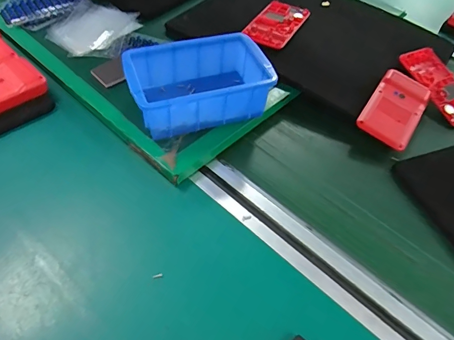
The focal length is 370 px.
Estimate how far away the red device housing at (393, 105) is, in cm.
44.9
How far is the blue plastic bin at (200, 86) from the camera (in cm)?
41.2
